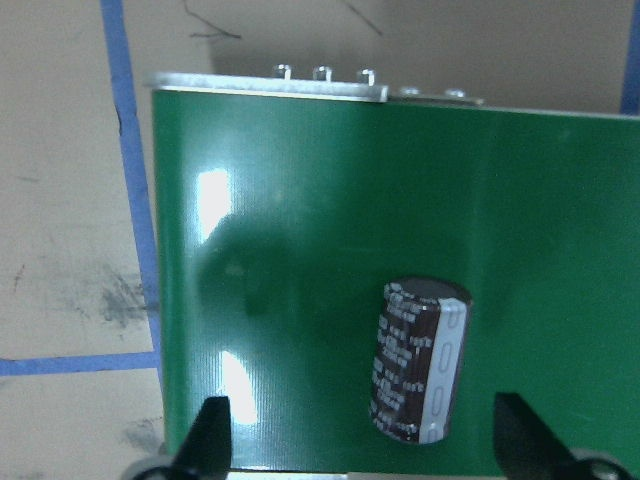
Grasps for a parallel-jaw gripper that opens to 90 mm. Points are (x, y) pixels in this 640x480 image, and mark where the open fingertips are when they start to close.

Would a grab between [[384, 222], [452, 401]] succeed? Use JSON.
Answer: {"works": false, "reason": "finger_hits_object"}

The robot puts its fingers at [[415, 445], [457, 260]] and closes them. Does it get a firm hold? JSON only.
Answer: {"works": true}

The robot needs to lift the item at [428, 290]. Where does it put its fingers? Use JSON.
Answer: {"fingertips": [[345, 353], [482, 362]]}

